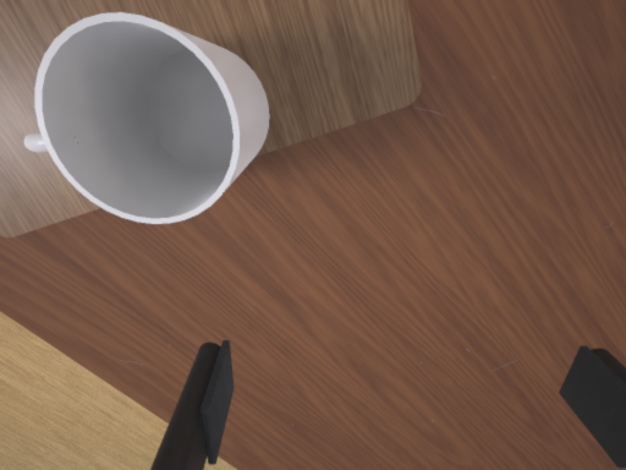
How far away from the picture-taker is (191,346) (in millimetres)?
344

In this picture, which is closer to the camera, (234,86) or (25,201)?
(234,86)

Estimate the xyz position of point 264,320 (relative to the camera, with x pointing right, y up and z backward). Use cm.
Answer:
(-4.7, -8.2, -33.0)

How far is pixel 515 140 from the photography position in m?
0.261

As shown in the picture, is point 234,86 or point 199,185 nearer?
point 234,86

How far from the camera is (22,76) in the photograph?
0.804 ft

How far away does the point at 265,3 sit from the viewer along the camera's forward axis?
226 mm

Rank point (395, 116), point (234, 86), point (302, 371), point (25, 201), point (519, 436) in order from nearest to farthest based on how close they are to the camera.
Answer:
point (234, 86) < point (395, 116) < point (25, 201) < point (302, 371) < point (519, 436)

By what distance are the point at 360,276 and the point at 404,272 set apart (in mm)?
40

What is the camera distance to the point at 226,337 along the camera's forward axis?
1.110ft

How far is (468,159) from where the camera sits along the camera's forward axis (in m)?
0.267

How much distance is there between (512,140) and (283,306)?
23.7 centimetres

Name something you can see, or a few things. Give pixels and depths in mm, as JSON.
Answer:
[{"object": "mug", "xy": [147, 116], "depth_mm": 249}]

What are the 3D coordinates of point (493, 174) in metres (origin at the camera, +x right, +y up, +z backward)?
(0.143, 0.048, -0.271)

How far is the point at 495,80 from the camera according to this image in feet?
0.802

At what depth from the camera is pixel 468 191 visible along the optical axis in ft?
0.909

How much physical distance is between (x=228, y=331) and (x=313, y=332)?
0.084 m

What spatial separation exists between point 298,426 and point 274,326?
14.2 centimetres
